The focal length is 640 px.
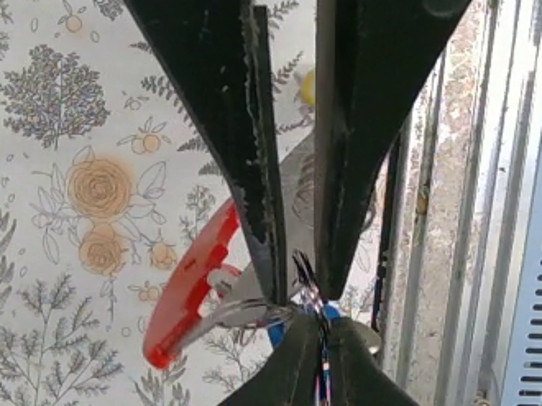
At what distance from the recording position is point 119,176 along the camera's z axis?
0.41 metres

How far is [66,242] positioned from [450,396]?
0.28 meters

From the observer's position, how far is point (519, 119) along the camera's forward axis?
40.7cm

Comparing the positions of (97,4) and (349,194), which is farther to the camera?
(97,4)

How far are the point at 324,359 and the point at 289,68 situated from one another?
0.30 m

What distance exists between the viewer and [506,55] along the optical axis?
0.40 meters

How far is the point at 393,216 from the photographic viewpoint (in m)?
0.42

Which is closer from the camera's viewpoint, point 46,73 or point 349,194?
point 349,194

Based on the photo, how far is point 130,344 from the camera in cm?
42.9

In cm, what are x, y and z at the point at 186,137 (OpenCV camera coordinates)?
(-5.2, -4.0, 40.7)

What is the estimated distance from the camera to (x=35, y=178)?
1.345ft

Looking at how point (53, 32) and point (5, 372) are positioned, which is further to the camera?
point (5, 372)

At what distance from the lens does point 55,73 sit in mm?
400

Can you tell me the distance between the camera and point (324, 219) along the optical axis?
0.397 ft

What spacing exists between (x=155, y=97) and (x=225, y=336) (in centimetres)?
16.0

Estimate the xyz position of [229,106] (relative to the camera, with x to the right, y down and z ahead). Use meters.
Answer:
(-0.006, -0.014, 0.099)

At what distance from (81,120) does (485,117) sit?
0.831 ft

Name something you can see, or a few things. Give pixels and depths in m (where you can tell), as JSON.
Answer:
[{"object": "red tag", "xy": [186, 296]}, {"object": "keys", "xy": [238, 314], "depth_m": 0.169}]
